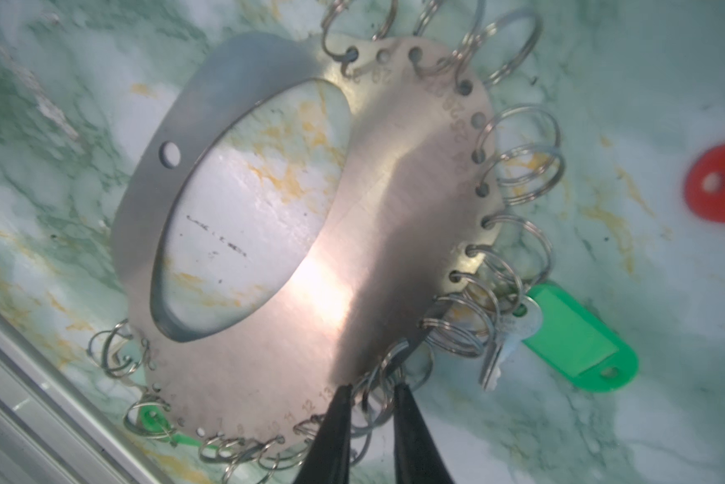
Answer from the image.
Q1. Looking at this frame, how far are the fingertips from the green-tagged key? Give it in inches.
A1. The separation between the fingertips and the green-tagged key measures 3.0 inches.

